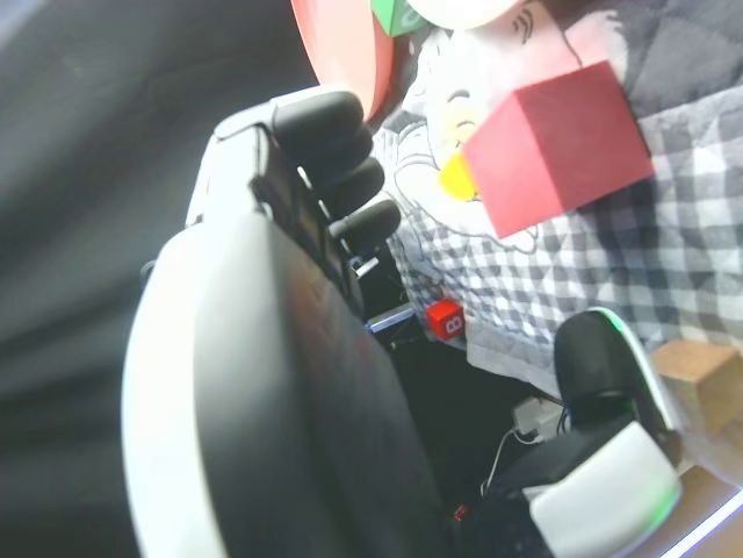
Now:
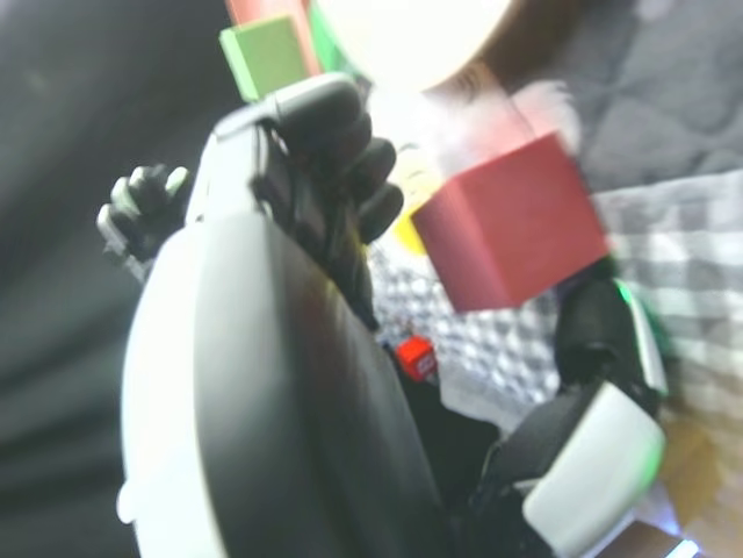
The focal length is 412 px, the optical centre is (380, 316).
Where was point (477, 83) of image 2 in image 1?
[531, 21]
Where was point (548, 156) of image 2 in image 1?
[597, 82]
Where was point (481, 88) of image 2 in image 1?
[534, 27]
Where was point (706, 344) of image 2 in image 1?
[740, 251]
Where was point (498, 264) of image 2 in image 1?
[549, 174]
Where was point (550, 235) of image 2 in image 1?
[596, 153]
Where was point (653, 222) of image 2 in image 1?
[693, 138]
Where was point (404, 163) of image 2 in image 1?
[452, 113]
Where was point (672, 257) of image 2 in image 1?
[712, 169]
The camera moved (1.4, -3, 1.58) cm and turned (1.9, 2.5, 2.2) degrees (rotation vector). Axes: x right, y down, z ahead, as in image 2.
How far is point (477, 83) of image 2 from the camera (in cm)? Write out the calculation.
Same point in image 1: (531, 21)
Lens distortion: too large to triangulate
Depth by eye ≈ 15.9 cm
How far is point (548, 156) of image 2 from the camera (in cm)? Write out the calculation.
Same point in image 1: (597, 82)
Lens distortion: too large to triangulate
Depth by eye ≈ 13.1 cm
